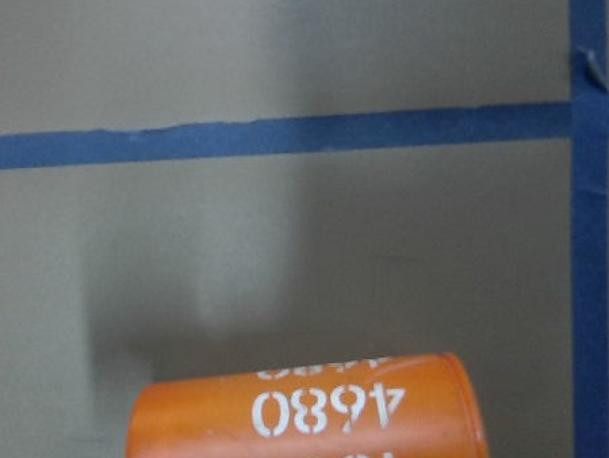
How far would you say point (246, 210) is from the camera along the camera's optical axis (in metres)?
0.177

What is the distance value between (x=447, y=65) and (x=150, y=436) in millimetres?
124

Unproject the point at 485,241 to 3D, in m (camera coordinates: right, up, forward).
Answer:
(0.050, -0.004, 0.177)

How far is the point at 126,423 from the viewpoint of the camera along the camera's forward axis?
0.586 ft

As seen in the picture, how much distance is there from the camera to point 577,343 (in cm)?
17.8

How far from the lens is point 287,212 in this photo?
17.7cm

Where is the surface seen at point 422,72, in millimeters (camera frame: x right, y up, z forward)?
(32, 43, 177)

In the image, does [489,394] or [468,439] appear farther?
[489,394]

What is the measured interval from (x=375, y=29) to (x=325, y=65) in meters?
0.017

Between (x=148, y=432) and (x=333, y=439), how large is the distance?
0.042 metres

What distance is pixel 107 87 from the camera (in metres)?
0.176

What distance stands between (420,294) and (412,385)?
0.041m

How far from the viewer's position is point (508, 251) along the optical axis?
0.178m

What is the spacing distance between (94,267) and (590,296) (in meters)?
0.140

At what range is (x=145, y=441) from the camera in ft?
0.448

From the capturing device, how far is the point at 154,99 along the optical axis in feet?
0.578

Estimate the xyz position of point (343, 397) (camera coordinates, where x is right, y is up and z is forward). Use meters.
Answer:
(0.009, -0.038, 0.139)

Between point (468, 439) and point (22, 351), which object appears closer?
point (468, 439)

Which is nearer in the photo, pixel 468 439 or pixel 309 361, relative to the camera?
pixel 468 439

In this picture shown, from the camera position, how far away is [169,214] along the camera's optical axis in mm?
177
